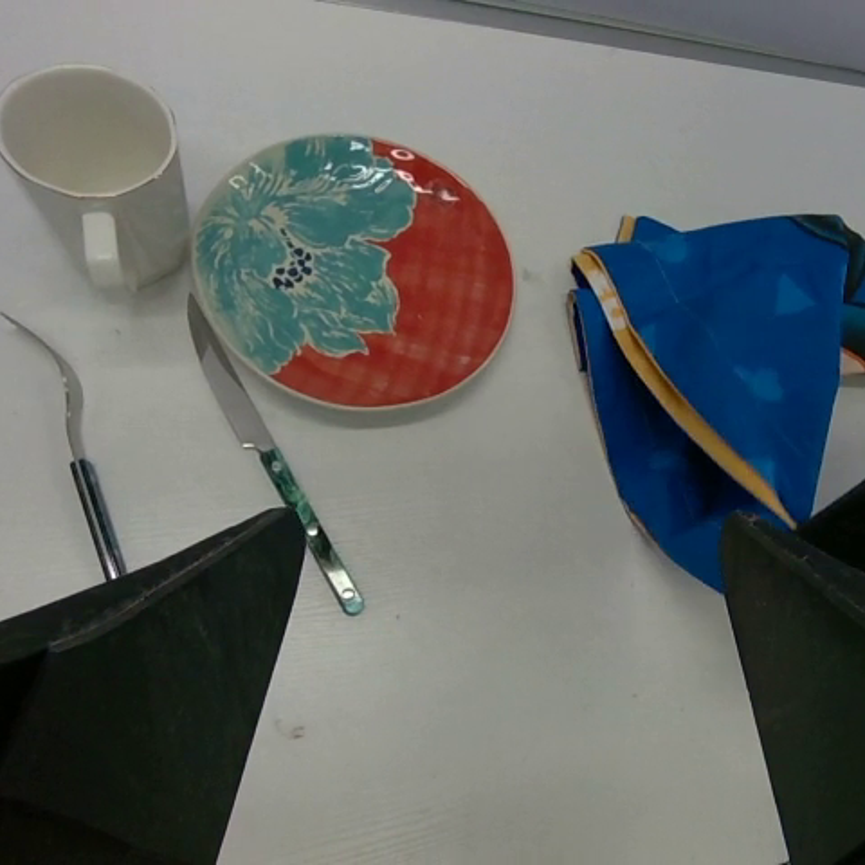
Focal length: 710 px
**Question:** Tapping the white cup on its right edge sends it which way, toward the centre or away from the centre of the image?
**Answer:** away from the centre

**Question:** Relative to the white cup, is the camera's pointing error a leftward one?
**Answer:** no

